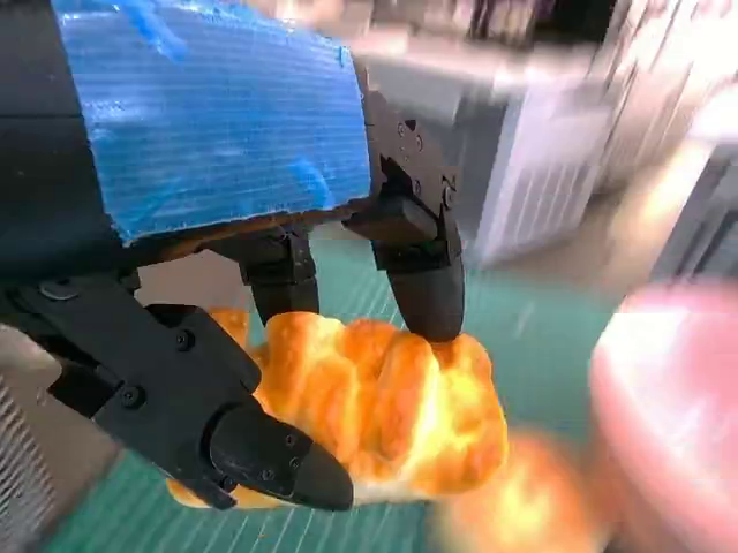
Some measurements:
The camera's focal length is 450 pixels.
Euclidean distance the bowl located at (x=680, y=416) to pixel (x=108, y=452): 14.2 inches
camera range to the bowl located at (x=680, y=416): 11.7 inches
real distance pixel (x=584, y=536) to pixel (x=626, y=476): 2.0 inches
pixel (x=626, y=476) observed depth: 8.0 inches
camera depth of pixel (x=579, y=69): 54.2 inches
